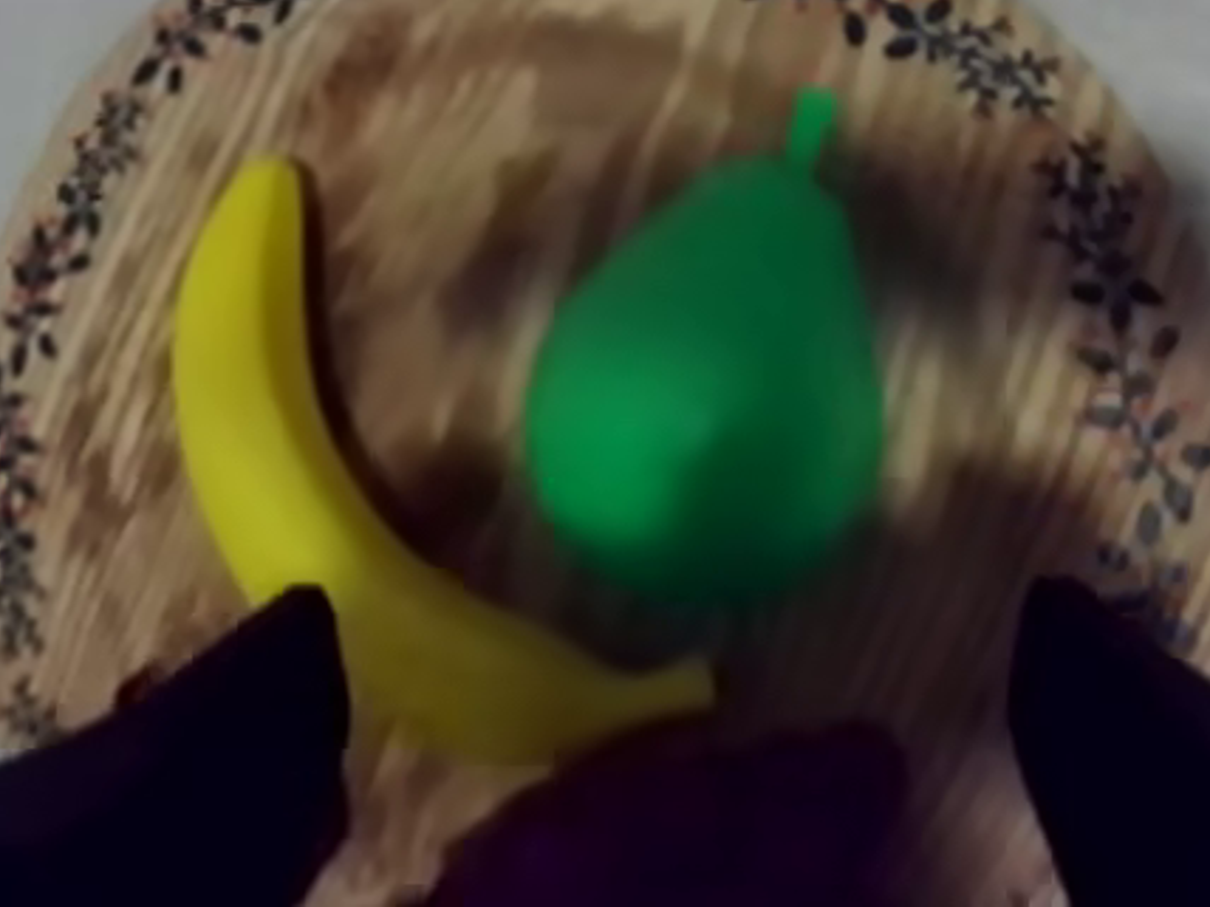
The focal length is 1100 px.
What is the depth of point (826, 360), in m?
0.18
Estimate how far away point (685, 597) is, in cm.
18.5
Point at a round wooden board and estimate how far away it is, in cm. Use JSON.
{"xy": [501, 60], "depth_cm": 23.2}
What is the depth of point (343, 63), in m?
0.23
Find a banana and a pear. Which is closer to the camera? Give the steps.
Banana: pixel (482, 685), depth ≈ 19.3 cm
Pear: pixel (705, 380), depth ≈ 17.1 cm
Compare the depths: 17.1 < 19.3
Closer to the camera: pear
